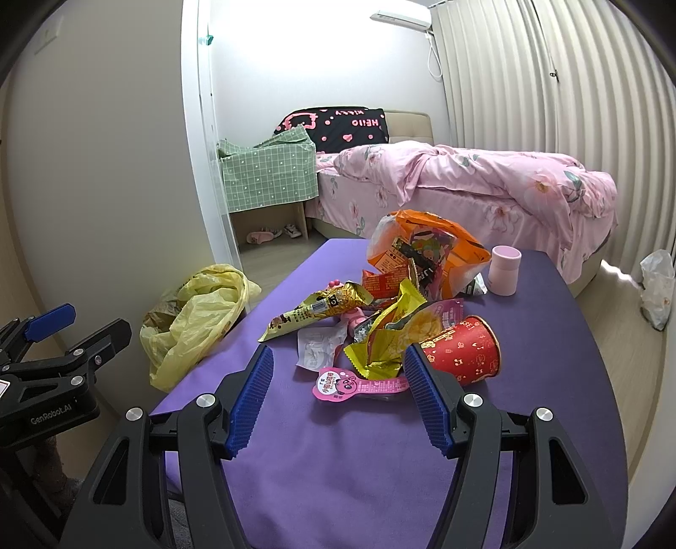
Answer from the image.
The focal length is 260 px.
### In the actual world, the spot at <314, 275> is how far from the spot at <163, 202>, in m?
That's roughly 0.346 metres.

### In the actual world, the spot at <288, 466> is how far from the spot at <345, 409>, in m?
That's roughly 0.082 metres.

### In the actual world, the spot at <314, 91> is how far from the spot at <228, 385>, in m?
That's roughly 2.595 metres.

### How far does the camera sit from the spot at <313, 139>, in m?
The depth is 1.964 metres.

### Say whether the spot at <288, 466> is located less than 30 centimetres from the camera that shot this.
Yes

